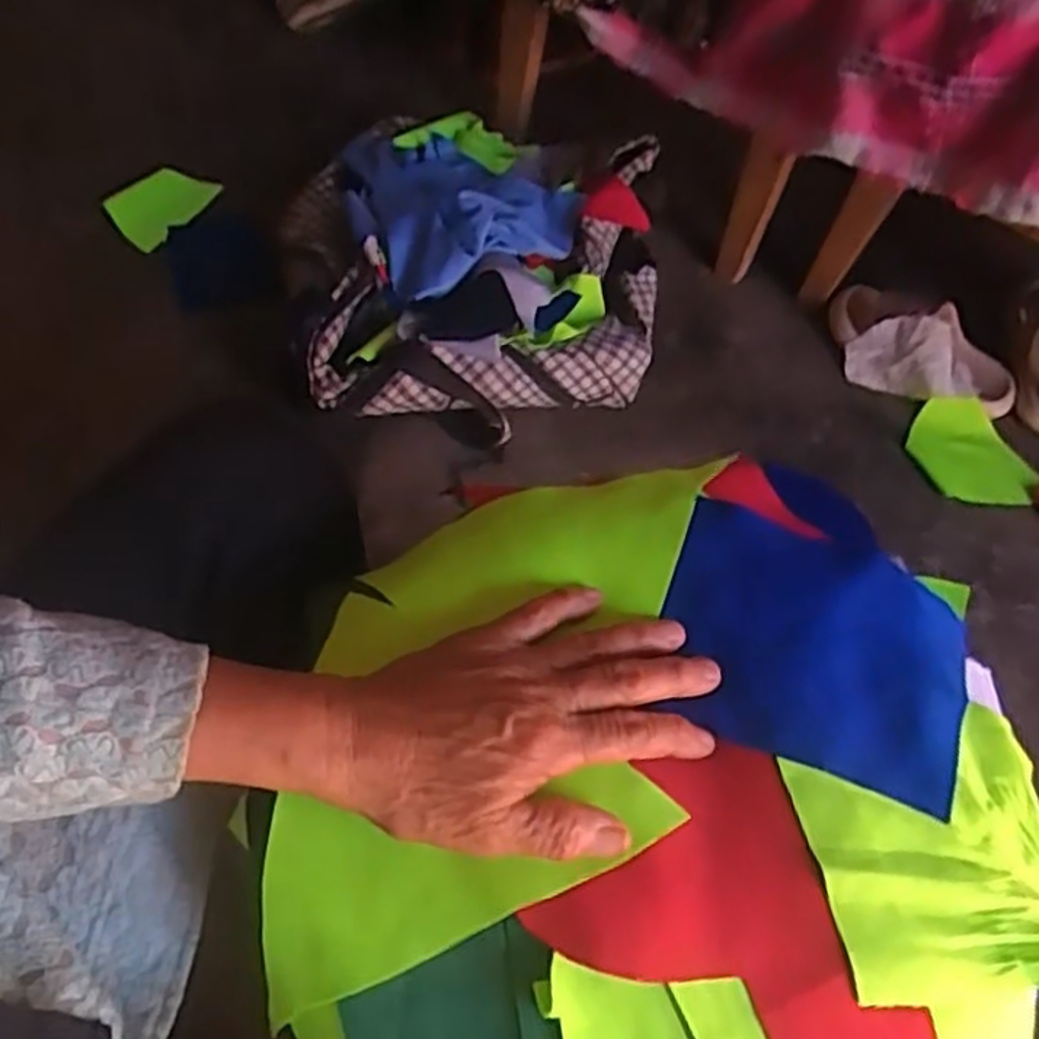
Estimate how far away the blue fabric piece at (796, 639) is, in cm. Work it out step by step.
Edges: (837, 496), (839, 778)
True span ≈ 13.2 cm
Span in pixels = √((839 - 837)² + (778 - 496)²) = 282 px
Focal length ≈ 890 px
Distance = focal length · true span / span in pixels = 890 · 13.2 / 282 = 41.7 cm
